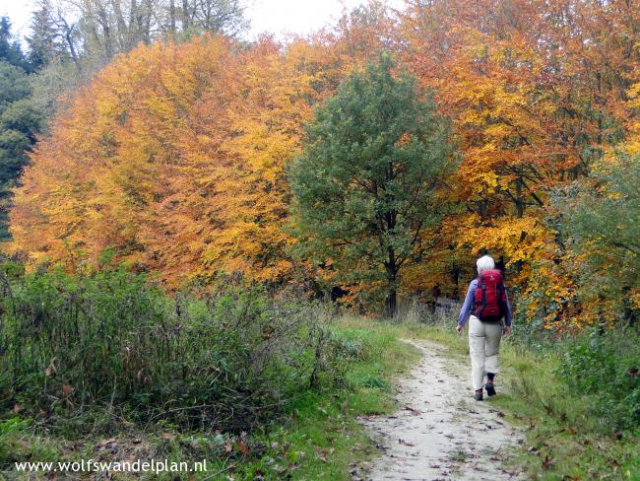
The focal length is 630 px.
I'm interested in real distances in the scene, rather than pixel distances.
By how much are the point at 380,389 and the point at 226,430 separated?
3.31m

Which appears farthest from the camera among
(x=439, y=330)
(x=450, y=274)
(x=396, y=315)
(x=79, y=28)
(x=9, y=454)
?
(x=79, y=28)

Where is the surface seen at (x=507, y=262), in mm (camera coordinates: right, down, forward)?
(7104, 839, 23969)

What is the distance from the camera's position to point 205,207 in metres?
28.6

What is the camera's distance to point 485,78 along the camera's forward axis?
75.8ft

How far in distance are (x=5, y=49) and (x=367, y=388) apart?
69.4 metres

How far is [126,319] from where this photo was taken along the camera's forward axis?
696cm

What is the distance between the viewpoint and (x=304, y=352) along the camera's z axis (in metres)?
8.66

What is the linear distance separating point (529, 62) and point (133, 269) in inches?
823

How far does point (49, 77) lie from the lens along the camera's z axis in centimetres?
4984

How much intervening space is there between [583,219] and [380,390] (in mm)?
5042

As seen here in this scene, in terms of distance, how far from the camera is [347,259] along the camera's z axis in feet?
82.0

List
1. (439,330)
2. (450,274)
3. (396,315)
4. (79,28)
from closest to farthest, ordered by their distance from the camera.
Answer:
1. (439,330)
2. (396,315)
3. (450,274)
4. (79,28)

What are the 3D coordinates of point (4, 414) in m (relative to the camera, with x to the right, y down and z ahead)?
(-2.88, 1.59, 5.77)

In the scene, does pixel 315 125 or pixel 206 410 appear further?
pixel 315 125

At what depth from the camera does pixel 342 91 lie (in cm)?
2430

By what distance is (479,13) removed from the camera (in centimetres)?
2641

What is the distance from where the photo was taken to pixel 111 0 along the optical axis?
141 ft

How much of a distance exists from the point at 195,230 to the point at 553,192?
15977 millimetres

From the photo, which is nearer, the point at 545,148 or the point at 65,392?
the point at 65,392

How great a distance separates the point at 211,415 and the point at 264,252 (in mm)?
20980

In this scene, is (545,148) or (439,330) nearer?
(439,330)

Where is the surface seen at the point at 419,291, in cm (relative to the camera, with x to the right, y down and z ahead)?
(461, 234, 2922)
